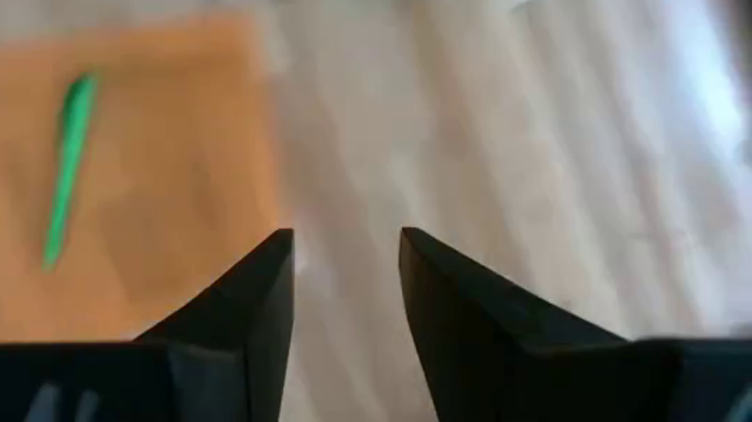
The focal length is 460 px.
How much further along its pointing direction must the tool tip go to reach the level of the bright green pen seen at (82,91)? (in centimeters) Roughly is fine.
About 23 cm along the axis.
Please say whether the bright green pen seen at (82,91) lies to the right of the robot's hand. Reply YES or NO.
NO
